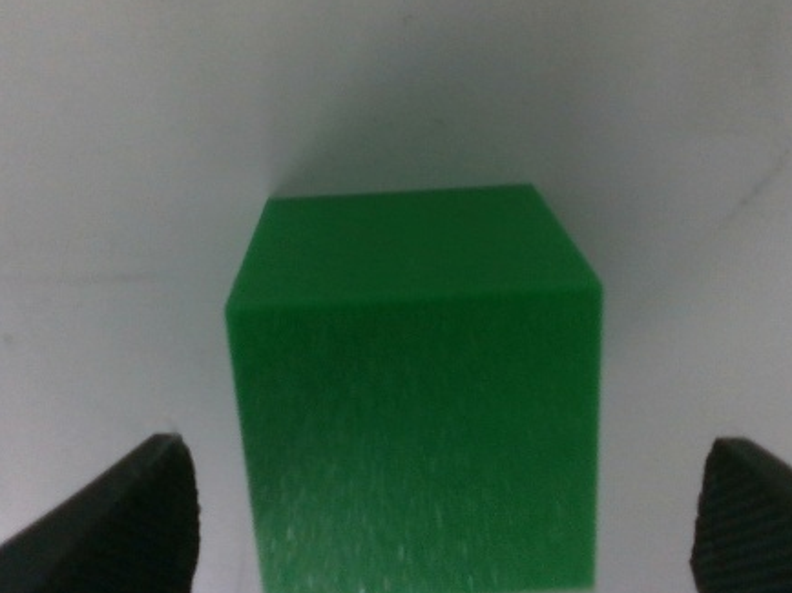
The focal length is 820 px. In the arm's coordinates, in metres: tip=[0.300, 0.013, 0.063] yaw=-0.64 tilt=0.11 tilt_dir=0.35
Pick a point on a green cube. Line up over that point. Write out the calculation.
Green cube: pixel (415, 387)
Spot straight below the gripper: (443, 504)
Gap right in the picture: about -0.005 m
Gap up in the picture: about 0.021 m
Picture right, in the arm's axes = (cos(yaw), sin(yaw)) = (cos(-0.64), sin(-0.64)) = (0.802, -0.597)
Picture up, in the arm's axes = (-sin(yaw), cos(yaw)) = (0.597, 0.802)
Move = gap right * picture right + gap up * picture up = -0.005 * (0.802, -0.597) + 0.021 * (0.597, 0.802) = (0.009, 0.020) m
Target = tip + move = (0.300, 0.013) + (0.009, 0.020) = (0.309, 0.033) m
Length of the move = sqrt(0.009^2 + 0.020^2) = 0.022 m
Lined up already (within 0.02 m)? 0.022 >= 0.02, so no
